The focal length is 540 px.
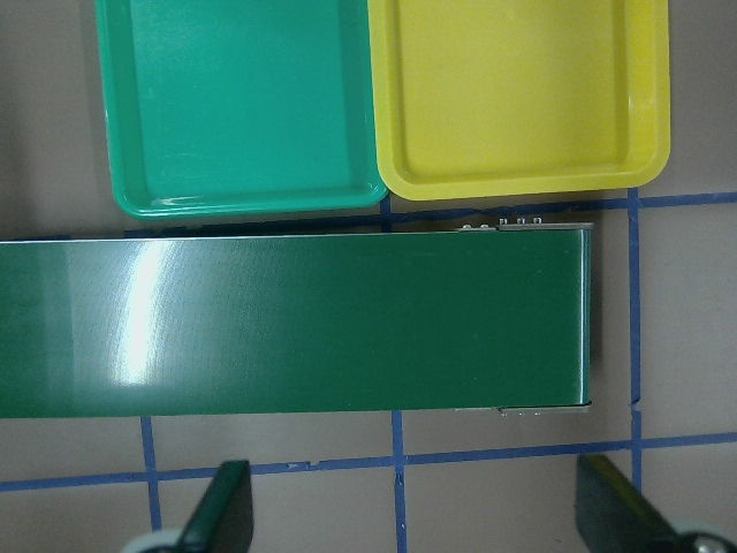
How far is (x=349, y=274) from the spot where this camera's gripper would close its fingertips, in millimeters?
292

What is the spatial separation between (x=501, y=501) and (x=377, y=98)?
410 millimetres

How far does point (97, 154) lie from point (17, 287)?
0.143 metres

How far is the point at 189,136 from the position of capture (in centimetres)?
50.1

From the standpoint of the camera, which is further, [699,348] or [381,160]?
[699,348]

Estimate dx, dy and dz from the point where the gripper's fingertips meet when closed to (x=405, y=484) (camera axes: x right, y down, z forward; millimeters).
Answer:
(23, 151, 377)

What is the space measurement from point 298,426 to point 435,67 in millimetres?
369

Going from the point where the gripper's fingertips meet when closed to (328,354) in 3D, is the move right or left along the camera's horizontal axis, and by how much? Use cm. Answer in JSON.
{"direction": "left", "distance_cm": 4.7}

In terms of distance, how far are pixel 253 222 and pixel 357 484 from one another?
0.914 ft

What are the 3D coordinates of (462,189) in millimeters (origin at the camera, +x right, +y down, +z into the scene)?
(82, -78, 482)

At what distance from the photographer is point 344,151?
0.505 meters

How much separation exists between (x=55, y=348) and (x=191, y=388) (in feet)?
0.386

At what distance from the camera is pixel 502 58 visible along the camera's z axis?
49.9cm

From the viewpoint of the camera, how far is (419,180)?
19.58 inches

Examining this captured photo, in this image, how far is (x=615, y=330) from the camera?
0.525 m

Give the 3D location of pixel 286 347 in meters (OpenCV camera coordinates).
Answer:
(-0.071, 0.059, 0.449)

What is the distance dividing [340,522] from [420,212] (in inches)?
12.62

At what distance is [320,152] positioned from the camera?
19.86 inches

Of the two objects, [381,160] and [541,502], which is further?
[541,502]

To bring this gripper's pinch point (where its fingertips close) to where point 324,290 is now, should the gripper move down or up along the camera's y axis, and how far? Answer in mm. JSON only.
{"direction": "up", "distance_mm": 46}

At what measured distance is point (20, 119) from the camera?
502 mm

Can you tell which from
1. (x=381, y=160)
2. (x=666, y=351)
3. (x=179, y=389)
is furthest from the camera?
(x=666, y=351)

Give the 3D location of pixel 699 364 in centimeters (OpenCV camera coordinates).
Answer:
(32.6, 8.7, 52.9)

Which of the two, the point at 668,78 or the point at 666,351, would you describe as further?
the point at 666,351

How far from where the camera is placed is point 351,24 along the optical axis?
0.494 meters

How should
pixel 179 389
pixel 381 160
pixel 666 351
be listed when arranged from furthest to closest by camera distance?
1. pixel 666 351
2. pixel 381 160
3. pixel 179 389

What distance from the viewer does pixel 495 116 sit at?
504 mm
